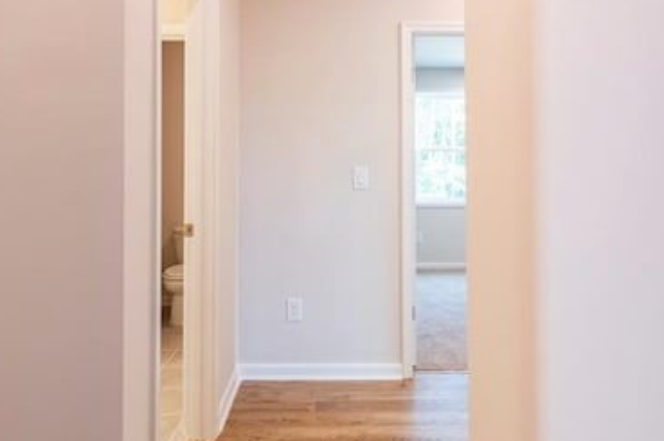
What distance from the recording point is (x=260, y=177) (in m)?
2.90

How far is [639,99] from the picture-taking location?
0.90 m

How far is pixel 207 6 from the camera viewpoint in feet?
7.24

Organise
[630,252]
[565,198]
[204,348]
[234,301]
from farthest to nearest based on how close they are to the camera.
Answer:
1. [234,301]
2. [204,348]
3. [565,198]
4. [630,252]

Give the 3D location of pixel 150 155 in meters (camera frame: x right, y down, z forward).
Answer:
(-0.46, -0.17, 1.34)

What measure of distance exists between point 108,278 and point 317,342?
193 cm

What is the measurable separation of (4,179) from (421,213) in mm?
6152

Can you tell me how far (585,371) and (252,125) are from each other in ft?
7.17

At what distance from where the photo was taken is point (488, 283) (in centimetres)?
162

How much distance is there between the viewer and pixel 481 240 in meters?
1.66

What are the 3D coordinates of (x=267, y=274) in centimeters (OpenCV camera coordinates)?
(-36, 29, 293)

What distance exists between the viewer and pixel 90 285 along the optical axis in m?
1.15

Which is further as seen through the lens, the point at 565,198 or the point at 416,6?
the point at 416,6

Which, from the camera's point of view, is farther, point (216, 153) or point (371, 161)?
point (371, 161)

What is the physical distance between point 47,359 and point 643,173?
1.23 meters

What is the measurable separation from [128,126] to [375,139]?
1881 millimetres

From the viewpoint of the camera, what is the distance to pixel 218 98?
88.2 inches

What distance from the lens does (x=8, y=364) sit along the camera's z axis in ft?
3.80

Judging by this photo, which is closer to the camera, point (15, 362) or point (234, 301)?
point (15, 362)

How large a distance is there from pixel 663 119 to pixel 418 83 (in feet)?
20.4

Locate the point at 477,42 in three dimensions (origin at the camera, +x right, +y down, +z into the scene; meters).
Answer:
(0.45, -0.56, 1.65)

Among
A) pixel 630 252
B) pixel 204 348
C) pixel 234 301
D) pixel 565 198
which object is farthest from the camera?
pixel 234 301

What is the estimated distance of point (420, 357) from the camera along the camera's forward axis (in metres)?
3.36
